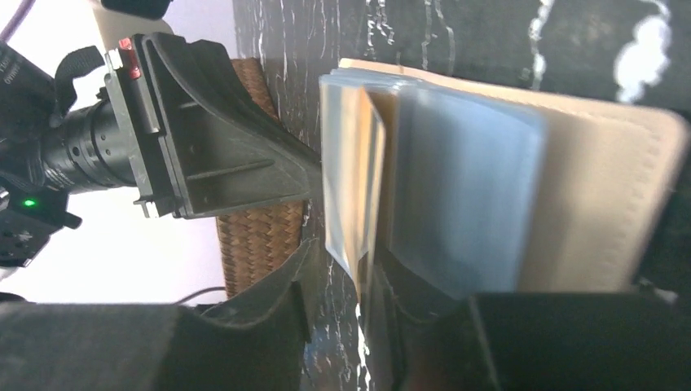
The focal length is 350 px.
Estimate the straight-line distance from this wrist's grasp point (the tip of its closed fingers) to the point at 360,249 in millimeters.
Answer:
16

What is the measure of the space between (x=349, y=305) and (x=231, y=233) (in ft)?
0.46

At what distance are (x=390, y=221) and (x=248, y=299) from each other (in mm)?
73

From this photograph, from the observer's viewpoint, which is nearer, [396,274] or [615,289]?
[615,289]

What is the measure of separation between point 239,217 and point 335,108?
19.0 centimetres

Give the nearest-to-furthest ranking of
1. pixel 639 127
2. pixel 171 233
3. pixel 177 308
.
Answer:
pixel 177 308, pixel 639 127, pixel 171 233

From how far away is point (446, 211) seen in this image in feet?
0.38

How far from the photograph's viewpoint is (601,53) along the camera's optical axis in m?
0.07

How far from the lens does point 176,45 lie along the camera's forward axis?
0.605 feet

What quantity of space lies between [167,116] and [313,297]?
12.4cm

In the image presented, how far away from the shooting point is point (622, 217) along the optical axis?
0.07 metres

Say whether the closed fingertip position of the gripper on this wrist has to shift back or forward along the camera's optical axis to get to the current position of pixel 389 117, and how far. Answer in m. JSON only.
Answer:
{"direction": "back", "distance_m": 0.019}

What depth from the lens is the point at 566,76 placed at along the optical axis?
0.08 m

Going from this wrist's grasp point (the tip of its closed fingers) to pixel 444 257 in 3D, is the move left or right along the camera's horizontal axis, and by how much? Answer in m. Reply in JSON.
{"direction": "right", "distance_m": 0.041}

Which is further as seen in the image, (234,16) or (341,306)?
(234,16)

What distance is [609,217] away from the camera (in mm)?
75

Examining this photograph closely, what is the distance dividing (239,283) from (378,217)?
11.72 inches

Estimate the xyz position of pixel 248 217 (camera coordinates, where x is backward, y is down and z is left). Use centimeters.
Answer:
(-31.8, 1.7, 8.8)

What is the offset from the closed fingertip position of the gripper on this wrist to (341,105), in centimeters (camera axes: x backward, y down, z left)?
(-0.2, -5.8, -0.6)

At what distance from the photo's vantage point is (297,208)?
1.089ft

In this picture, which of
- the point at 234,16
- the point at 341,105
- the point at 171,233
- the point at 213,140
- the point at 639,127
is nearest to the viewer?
the point at 639,127

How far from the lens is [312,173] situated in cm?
18.9

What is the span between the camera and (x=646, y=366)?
0.03m

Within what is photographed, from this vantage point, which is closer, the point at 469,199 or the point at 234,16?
the point at 469,199

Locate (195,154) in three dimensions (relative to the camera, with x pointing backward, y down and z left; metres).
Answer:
(-0.195, -0.025, 0.083)

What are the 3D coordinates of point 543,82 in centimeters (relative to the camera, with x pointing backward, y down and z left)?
(-8.8, -2.9, -5.0)

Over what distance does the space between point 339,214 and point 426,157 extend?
2.61 inches
